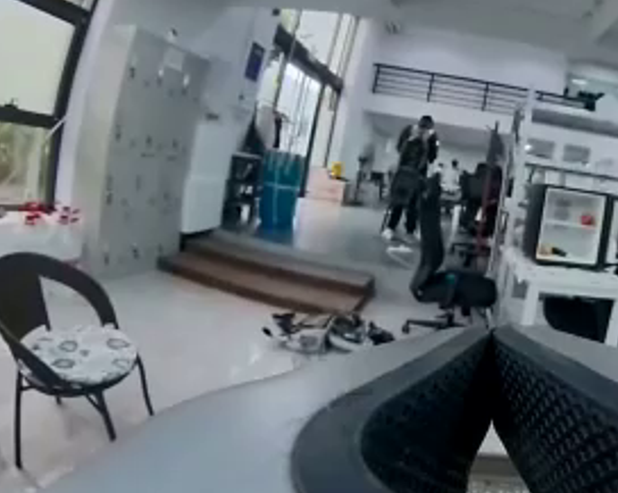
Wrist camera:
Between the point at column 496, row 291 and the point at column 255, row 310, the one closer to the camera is the point at column 496, row 291.
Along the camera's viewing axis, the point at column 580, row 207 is 1.6 metres out.
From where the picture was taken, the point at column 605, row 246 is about 1.5 metres away.
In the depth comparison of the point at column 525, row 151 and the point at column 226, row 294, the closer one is the point at column 525, row 151.
